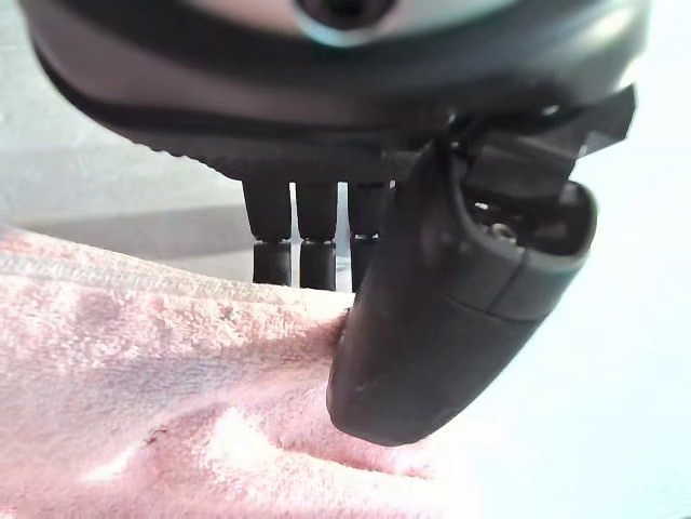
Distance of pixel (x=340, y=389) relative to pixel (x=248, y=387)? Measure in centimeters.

Just about 3 centimeters.

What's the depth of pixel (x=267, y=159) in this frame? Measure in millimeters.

Roughly 66 millimeters from the viewpoint.

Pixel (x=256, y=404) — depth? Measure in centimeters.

That's 10 centimeters.

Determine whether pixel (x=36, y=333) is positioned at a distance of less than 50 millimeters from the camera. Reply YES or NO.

NO

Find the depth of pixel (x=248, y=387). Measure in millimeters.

It's about 94 millimeters away.

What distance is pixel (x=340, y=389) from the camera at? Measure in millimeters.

Roughly 85 millimeters.

